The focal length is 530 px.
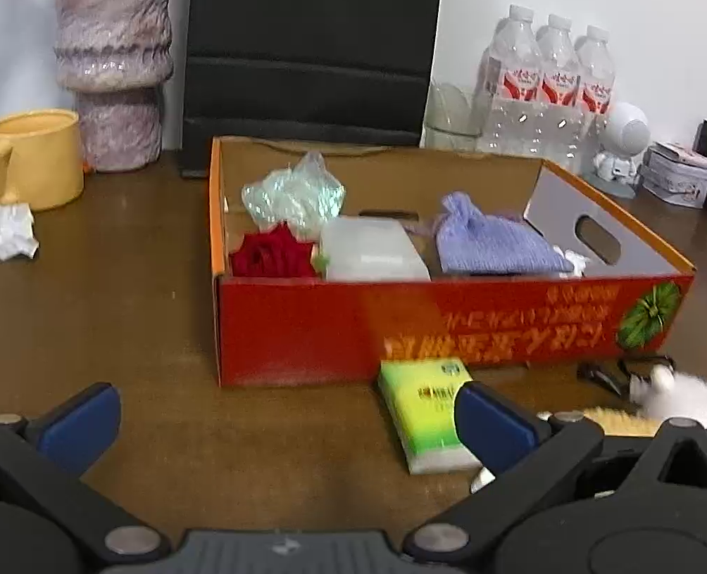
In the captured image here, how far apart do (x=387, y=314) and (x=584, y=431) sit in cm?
17.8

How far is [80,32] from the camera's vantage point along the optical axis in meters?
0.425

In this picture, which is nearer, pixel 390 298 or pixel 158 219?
pixel 390 298

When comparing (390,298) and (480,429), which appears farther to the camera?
(390,298)

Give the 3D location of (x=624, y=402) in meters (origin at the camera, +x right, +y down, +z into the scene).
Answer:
(0.180, 0.077, 0.309)

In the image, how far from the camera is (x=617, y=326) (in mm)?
327

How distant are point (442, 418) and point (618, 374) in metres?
0.162

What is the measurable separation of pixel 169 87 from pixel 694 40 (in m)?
0.819

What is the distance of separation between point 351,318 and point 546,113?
20.41 inches

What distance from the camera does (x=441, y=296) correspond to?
269 millimetres

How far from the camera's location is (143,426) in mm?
245

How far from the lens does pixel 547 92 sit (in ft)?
2.053

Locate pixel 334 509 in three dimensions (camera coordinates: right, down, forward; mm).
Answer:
(-6, 101, 223)

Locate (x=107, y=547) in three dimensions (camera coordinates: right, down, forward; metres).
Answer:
(-0.030, 0.034, 0.056)

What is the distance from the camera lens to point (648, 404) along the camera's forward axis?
0.834 feet

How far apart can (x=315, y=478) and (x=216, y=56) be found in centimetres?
41.9

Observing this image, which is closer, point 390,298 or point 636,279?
point 390,298

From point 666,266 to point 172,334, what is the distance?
35.9 cm

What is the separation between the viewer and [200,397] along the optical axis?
27.1 cm

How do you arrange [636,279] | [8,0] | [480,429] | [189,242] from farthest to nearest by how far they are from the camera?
[8,0] → [189,242] → [636,279] → [480,429]

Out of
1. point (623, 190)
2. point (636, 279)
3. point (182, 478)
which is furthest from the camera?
point (623, 190)

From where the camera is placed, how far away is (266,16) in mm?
470

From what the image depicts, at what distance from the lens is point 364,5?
18.90 inches
